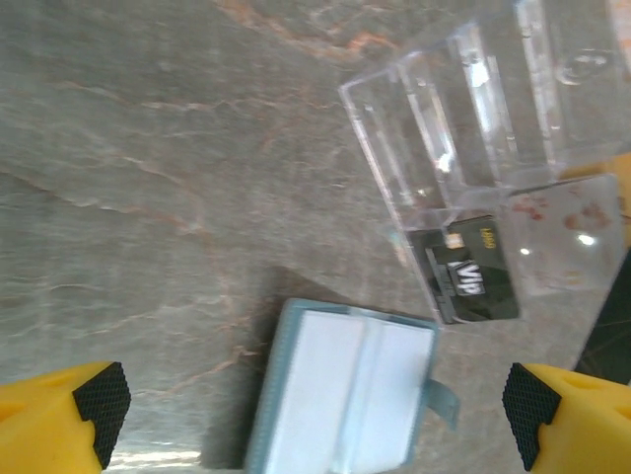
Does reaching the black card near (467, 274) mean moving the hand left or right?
right
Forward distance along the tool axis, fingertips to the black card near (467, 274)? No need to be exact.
16 centimetres
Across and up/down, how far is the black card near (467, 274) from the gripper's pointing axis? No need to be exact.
right 10 centimetres; down 6 centimetres
